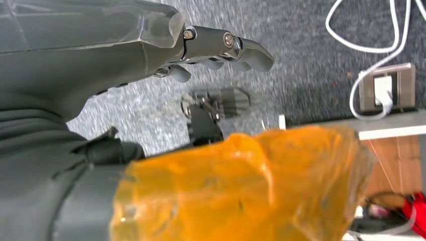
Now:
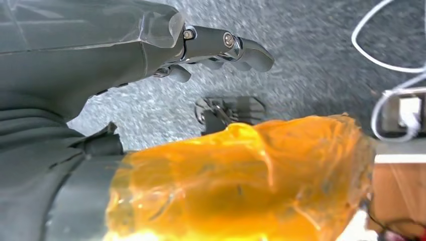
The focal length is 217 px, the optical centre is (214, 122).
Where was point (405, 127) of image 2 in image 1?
[380, 105]
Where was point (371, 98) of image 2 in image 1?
[348, 79]
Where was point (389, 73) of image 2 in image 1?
[362, 55]
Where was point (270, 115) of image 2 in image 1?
[254, 104]
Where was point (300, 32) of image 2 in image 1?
[277, 21]
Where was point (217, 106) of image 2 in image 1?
[203, 99]
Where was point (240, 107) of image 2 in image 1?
[225, 98]
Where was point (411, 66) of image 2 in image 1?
[381, 46]
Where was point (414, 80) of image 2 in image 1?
[385, 60]
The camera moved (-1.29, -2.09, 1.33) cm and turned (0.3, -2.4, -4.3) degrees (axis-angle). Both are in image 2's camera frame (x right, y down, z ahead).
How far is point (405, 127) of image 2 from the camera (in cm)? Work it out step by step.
In image 1: (380, 105)
Lens distortion: small
Corrected for the turn = (380, 105) rotated by (-0.3, 2.4, 4.3) degrees = (396, 119)
Parallax in x = 396 - 405 = -9 px, too small to triangulate
Depth ~ 55.2 cm
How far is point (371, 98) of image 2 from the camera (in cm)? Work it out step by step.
In image 1: (348, 79)
Lens distortion: small
Corrected for the turn = (348, 79) rotated by (-0.3, 2.4, 4.3) degrees = (364, 90)
Parallax in y = 90 - 98 = -8 px, too small to triangulate
Depth ~ 57.1 cm
